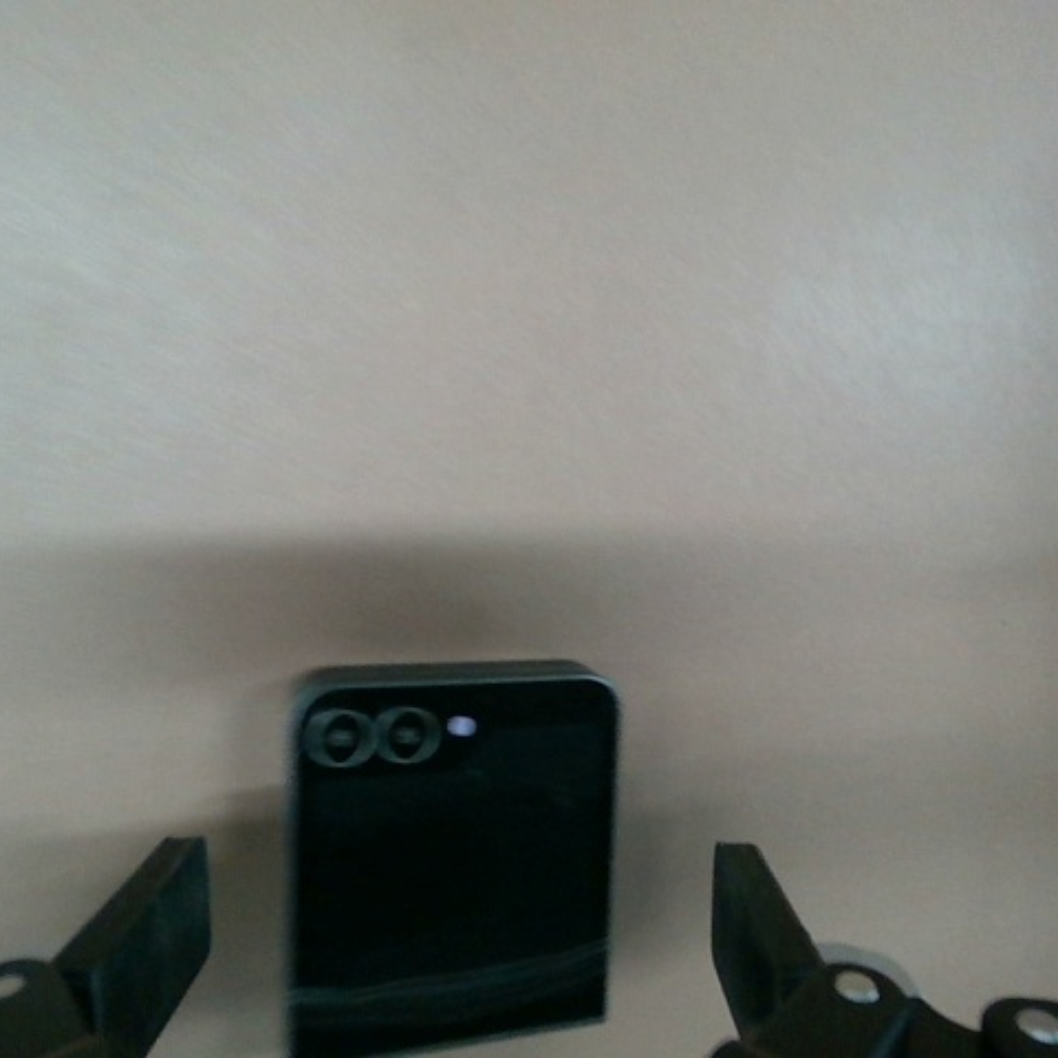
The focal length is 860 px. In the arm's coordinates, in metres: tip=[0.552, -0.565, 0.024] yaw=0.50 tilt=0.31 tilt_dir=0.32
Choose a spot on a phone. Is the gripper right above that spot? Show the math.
Phone: pixel (452, 783)
Spot straight below the gripper: (462, 861)
Offset right in the picture ≈ -0.004 m
Offset up in the picture ≈ 0.020 m
Picture right, in the arm's axes = (cos(yaw), sin(yaw)) = (cos(0.50), sin(0.50)) = (0.878, 0.479)
Picture up, in the arm's axes = (-sin(yaw), cos(yaw)) = (-0.479, 0.878)
Move = offset right × picture right + offset up × picture up = -0.004 × (0.878, 0.479) + 0.020 × (-0.479, 0.878) = (-0.013, 0.016) m
Target = tip + move = (0.552, -0.565) + (-0.013, 0.016) = (0.539, -0.549) m
Length of the move = √((-0.013)² + 0.016²) = 0.021 m
Lined up (within 0.02 m)? 0.021 ≥ 0.02, so no
